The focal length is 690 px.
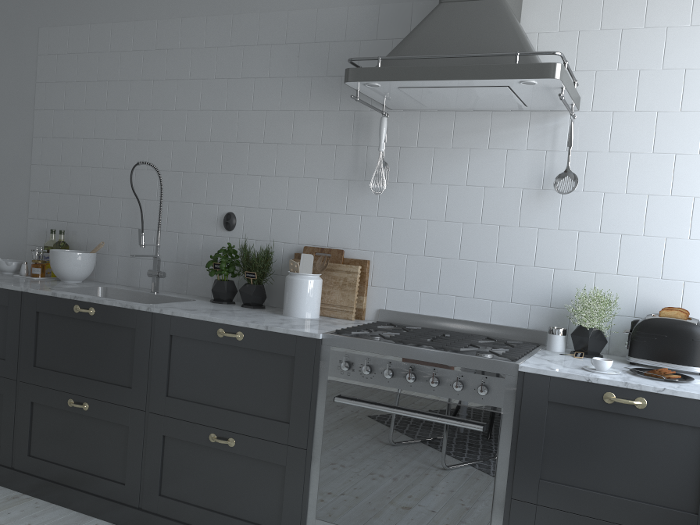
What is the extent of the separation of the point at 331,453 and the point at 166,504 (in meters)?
0.88

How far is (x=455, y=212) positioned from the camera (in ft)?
10.4

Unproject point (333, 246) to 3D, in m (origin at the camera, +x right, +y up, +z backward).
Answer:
(-0.08, 0.08, -3.41)

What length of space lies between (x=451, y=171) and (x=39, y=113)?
2.65 m

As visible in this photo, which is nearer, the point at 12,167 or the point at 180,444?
the point at 180,444

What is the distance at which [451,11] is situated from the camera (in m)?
2.81

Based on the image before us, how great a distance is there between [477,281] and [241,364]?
111 centimetres

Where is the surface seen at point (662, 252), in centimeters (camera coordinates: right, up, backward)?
(126, 4, -281)

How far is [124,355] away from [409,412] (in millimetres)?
1411

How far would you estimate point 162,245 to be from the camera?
12.6 ft

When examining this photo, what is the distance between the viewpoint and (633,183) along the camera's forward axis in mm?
2852

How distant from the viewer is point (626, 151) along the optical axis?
2.86 meters

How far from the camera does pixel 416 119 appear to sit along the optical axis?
323 cm

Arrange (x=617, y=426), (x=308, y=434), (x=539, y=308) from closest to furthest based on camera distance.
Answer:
(x=617, y=426), (x=308, y=434), (x=539, y=308)

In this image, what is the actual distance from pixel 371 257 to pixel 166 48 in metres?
1.69

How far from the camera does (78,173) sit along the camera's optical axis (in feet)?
13.5

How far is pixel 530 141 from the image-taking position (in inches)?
119

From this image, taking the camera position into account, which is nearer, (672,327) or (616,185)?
(672,327)

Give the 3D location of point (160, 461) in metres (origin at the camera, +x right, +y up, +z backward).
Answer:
(-0.85, -0.89, -3.08)

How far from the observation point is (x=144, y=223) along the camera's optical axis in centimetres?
390

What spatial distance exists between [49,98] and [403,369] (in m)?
2.93

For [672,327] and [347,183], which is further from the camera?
[347,183]

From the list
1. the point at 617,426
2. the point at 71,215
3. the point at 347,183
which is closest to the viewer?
the point at 617,426
